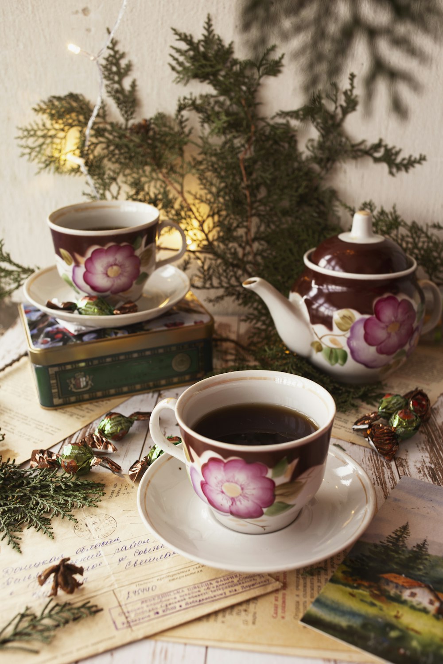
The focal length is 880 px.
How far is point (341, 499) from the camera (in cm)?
55.8
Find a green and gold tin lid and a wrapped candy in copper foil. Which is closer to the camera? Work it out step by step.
Green and gold tin lid: at (114, 338), depth ≈ 70.2 cm
Wrapped candy in copper foil: at (82, 459), depth ≈ 60.7 cm
Depths: 60.7 < 70.2
Answer: wrapped candy in copper foil
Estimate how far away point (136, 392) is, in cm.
72.9
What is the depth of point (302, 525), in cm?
54.4
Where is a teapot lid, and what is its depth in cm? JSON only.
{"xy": [360, 251], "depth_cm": 67.2}
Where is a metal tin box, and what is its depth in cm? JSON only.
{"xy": [118, 354], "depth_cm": 70.9}
